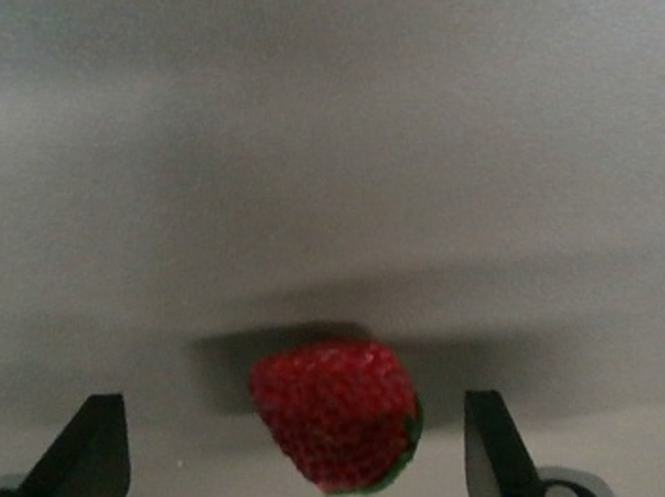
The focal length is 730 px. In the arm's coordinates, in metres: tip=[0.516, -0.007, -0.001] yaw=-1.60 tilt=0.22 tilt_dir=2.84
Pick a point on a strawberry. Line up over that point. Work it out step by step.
Strawberry: at (333, 415)
Where the gripper would land: (298, 435)
Error right in the image: about 0.010 m
Error up in the image: about 0.015 m
Image right, in the arm's axes = (cos(yaw), sin(yaw)) = (cos(-1.60), sin(-1.60)) = (-0.029, -1.000)
Image up, in the arm's axes = (-sin(yaw), cos(yaw)) = (1.000, -0.029)
Move = error right * image right + error up * image up = 0.010 * (-0.029, -1.000) + 0.015 * (1.000, -0.029) = (0.015, -0.010) m
New position = tip + move = (0.516, -0.007) + (0.015, -0.010) = (0.531, -0.017) m
Length of the move = sqrt(0.015^2 + (-0.010)^2) = 0.018 m
Lined up before the move (within 0.02 m)? 0.018 < 0.02, so yes
